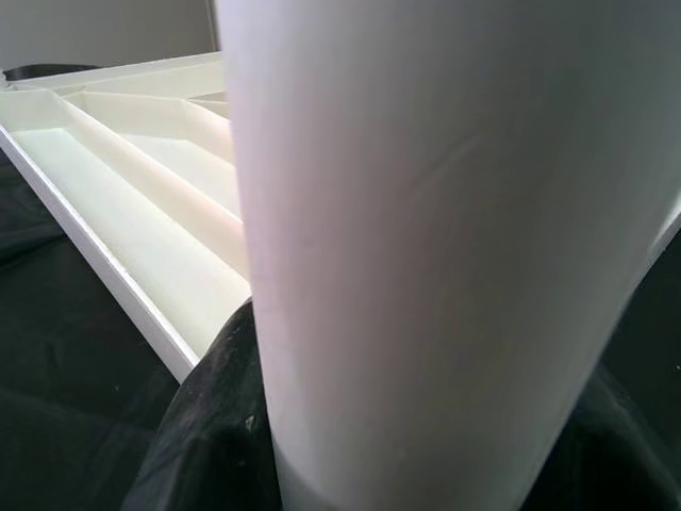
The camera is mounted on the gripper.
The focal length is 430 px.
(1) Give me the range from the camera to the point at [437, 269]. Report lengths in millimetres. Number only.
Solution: 50
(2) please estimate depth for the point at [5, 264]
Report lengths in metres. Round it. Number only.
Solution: 0.21
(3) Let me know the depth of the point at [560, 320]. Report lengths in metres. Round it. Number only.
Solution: 0.05
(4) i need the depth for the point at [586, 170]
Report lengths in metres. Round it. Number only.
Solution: 0.05
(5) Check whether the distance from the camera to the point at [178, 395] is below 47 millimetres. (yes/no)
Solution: No
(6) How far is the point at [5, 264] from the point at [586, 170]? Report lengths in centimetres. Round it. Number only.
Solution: 25
